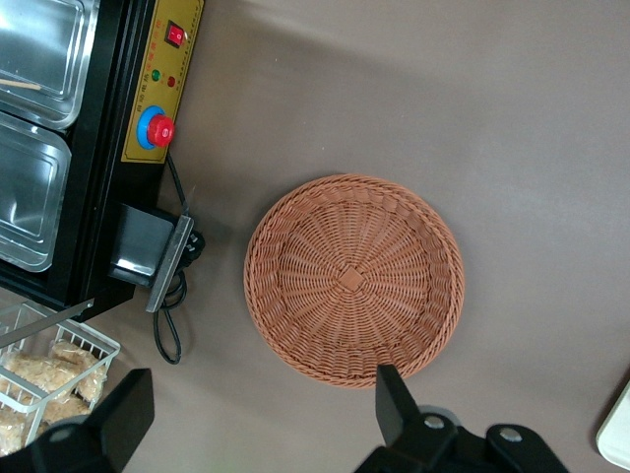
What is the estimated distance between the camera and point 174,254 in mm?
523

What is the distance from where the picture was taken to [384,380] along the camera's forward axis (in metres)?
0.131

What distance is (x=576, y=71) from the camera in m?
0.463

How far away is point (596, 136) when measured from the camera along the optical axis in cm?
47.1

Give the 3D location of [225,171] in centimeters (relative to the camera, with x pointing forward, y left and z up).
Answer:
(56.7, 13.6, 10.3)

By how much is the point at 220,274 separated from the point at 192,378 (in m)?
0.195

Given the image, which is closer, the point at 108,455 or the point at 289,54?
the point at 108,455

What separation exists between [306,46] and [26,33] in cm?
33.7

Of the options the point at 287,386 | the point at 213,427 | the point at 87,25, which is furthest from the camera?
the point at 213,427

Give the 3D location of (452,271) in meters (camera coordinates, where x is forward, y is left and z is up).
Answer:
(0.474, -0.167, -0.037)

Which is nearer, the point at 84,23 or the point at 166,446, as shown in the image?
the point at 84,23

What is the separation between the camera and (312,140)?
1.756 ft

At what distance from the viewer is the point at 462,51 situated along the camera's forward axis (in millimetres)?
482

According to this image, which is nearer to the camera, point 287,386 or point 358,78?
point 358,78

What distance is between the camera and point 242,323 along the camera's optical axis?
60.6 cm

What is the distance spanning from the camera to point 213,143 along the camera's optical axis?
1.847 ft

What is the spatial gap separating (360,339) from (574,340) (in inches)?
11.44

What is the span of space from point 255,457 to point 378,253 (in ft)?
1.367

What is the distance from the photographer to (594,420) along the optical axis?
1.742 ft

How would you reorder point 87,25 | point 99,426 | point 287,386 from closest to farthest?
point 99,426 → point 87,25 → point 287,386

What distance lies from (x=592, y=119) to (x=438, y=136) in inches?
7.20

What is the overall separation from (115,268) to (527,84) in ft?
1.972

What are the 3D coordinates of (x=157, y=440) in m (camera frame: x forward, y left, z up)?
(0.681, 0.287, -0.357)
